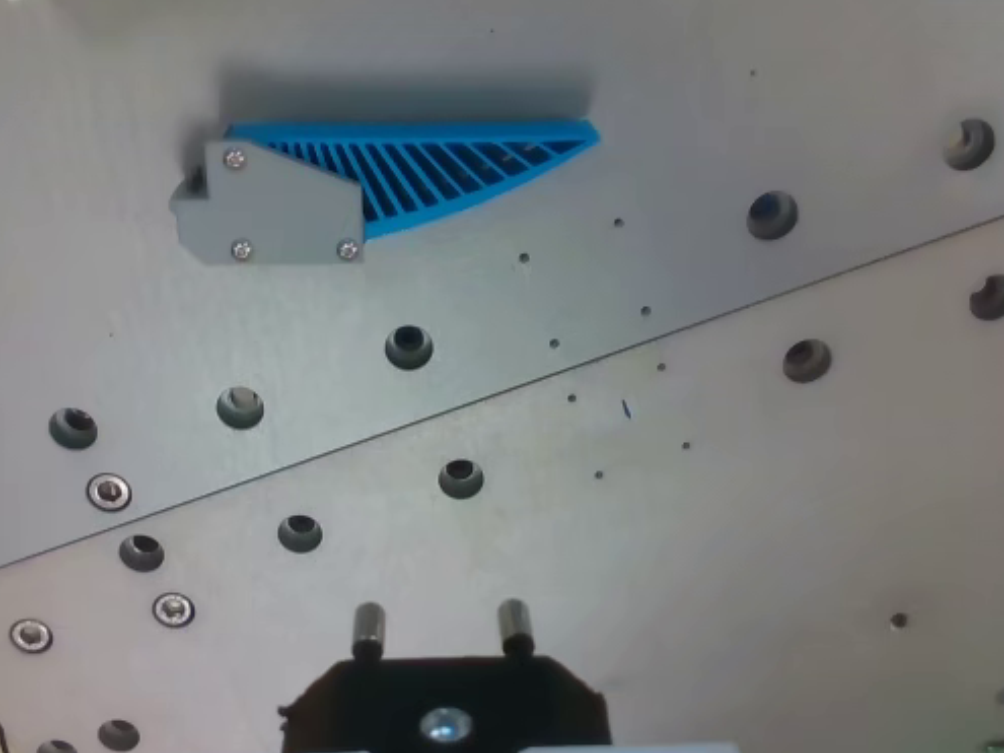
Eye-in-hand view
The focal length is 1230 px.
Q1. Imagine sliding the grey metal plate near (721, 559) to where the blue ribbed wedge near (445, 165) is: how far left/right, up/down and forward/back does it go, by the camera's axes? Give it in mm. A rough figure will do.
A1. Left by 118 millimeters, then up by 140 millimeters, then back by 104 millimeters

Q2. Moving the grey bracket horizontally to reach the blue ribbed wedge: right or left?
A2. Right

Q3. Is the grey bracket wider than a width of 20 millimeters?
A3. Yes

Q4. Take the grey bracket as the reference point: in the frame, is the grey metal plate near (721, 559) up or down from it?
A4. Down

